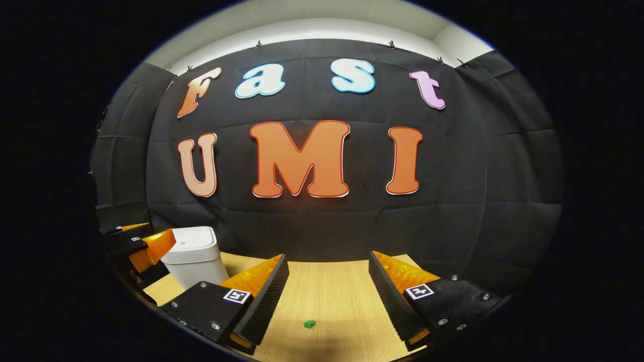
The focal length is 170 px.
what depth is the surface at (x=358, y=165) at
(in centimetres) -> It's 69.9 centimetres away.
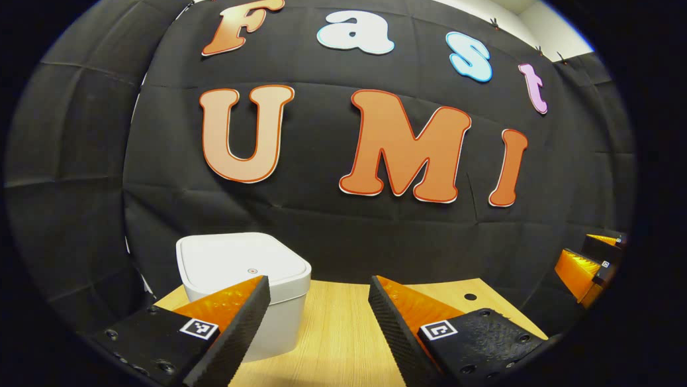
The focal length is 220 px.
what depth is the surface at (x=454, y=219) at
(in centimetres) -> It's 62.2 centimetres away.
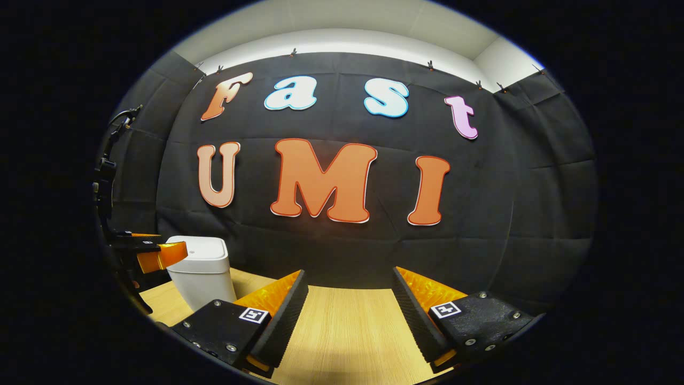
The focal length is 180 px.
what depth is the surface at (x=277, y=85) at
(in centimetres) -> It's 68.7 centimetres away.
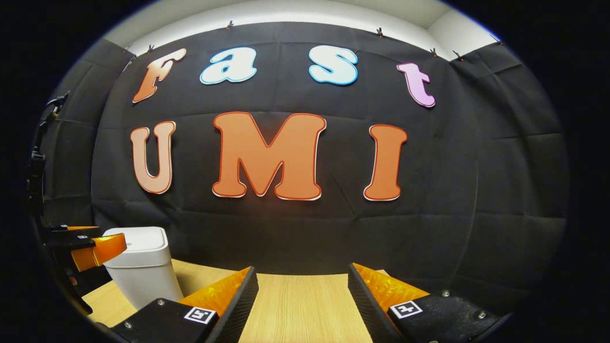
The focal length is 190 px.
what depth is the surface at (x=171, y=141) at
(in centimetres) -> It's 66.2 centimetres away.
